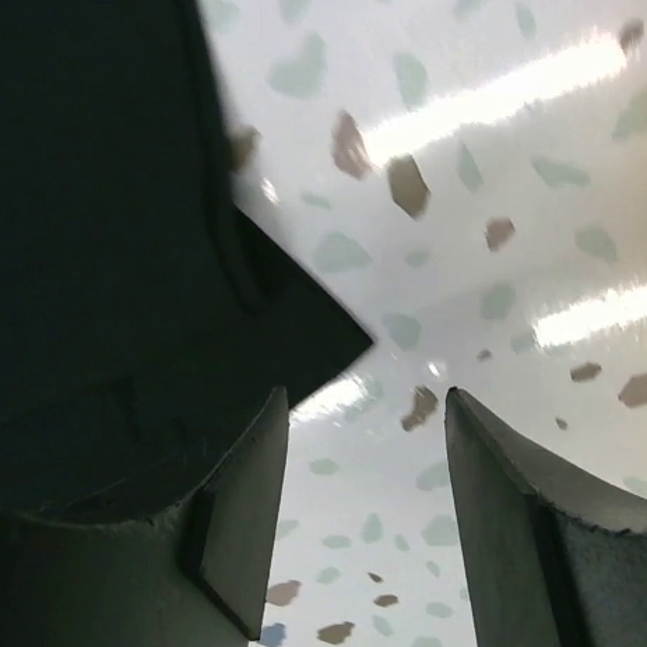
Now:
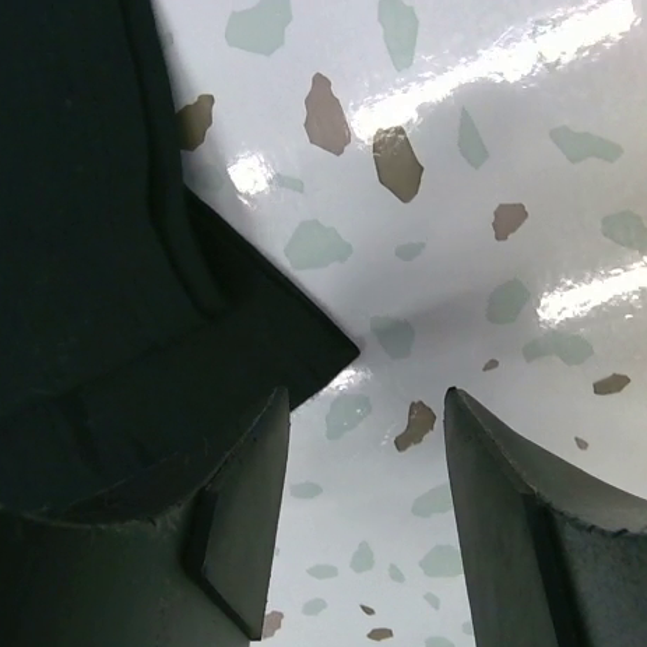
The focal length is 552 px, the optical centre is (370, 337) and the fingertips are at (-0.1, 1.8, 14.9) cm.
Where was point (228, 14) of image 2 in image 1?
[270, 63]
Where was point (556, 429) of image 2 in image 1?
[541, 412]
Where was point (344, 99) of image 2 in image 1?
[364, 133]
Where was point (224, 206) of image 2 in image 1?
[262, 219]
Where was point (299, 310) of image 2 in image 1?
[323, 307]
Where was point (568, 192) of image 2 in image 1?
[547, 211]
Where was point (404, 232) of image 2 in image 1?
[413, 243]
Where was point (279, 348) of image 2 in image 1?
[305, 339]
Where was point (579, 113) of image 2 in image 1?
[555, 147]
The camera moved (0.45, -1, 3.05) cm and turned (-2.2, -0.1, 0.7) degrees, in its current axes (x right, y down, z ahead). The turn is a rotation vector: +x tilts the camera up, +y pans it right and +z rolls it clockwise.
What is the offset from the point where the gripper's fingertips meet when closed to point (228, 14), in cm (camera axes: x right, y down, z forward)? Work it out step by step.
In image 1: (270, 63)
Lens distortion: small
Corrected for the turn = (270, 63) rotated by (2.2, 0.1, -0.7) degrees = (265, 37)
Shift in x = 265 − 228 = 37 px
Pixels from centre = 265 − 370 = -105 px
Depth = (focal length × move right − pixels from centre × move ahead) / shift = (552 × 0.45 − (-105) × 3.05) / 37 = (248.4 − (-320.25)) / 37 = 568.65 / 37 = 15.4 cm
Right of the camera = (x − centre x) × depth / focal length = (228 − 370) × 15.4 / 552 = -4.0 cm
Down from the camera = (y − centre y) × depth / focal length = (14 − 337) × 15.4 / 552 = -9.0 cm
Offset = (right, down, depth) − fingertips = (-4.0, -9.0, 15.4) − (-0.1, 1.8, 14.9) = (-3.9, -10.8, 0.5) cm
Is that point where the fingertips would close? no
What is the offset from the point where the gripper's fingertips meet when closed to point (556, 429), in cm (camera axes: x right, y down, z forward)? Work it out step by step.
In image 1: (541, 412)
Lens distortion: small
Corrected for the turn = (541, 412) rotated by (2.2, 0.1, -0.7) degrees = (542, 388)
Shift in y = 388 − 429 = -41 px
Pixels from centre = 388 − 337 = 51 px
Depth = (focal length × move down − pixels from centre × move ahead) / shift = (552 × (-1) − 51 × 3.05) / (-41) = (-552 − 155.55) / (-41) = -707.55 / (-41) = 17.3 cm
Right of the camera = (x − centre x) × depth / focal length = (556 − 370) × 17.3 / 552 = 5.8 cm
Down from the camera = (y − centre y) × depth / focal length = (429 − 337) × 17.3 / 552 = 2.9 cm
Offset = (right, down, depth) − fingertips = (5.8, 2.9, 17.3) − (-0.1, 1.8, 14.9) = (5.9, 1.1, 2.4) cm
Is that point where the fingertips would close? no
